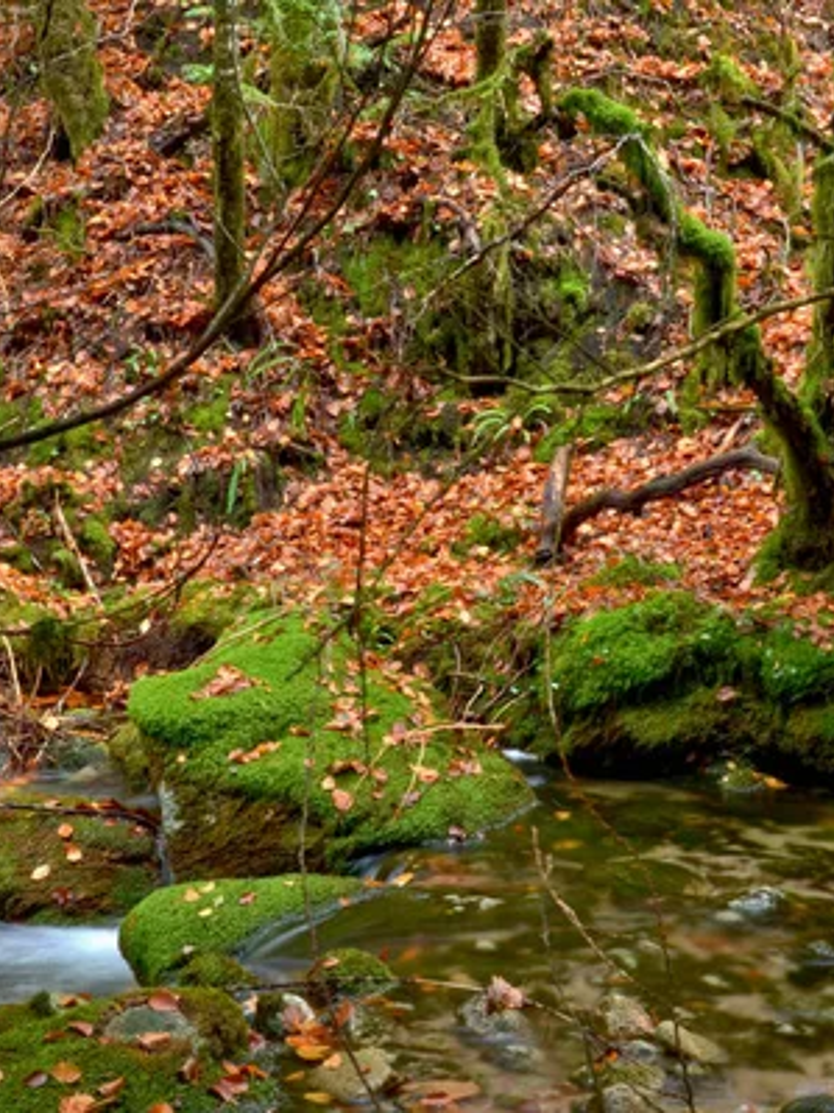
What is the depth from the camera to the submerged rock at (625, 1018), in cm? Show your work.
Edges: (603, 1019), (653, 1019)
True size across the view: about 18.2 cm
Size in pixels = 653 - 603 = 50 px
Focal length: about 1340 px
Distance = focal length * true size / size in pixels = 1340 * 18.2 / 50 = 487.8 cm
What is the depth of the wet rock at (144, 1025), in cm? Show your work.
Edges: (103, 1030), (196, 1031)
True size across the view: about 31.2 cm
Size in pixels = sqrt((196 - 103)^2 + (1031 - 1030)^2) = 93 px
Distance = focal length * true size / size in pixels = 1340 * 31.2 / 93 = 449.5 cm
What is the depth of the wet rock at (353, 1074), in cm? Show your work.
Edges: (311, 1084), (395, 1070)
True size across the view: about 28.6 cm
Size in pixels = sqrt((395 - 311)^2 + (1084 - 1070)^2) = 85 px
Distance = focal length * true size / size in pixels = 1340 * 28.6 / 85 = 450.9 cm
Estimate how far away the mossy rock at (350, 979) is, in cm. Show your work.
Edges: (305, 986), (393, 971)
True size across the view: about 35.3 cm
Size in pixels = sqrt((393 - 305)^2 + (986 - 971)^2) = 89 px
Distance = focal length * true size / size in pixels = 1340 * 35.3 / 89 = 531.5 cm
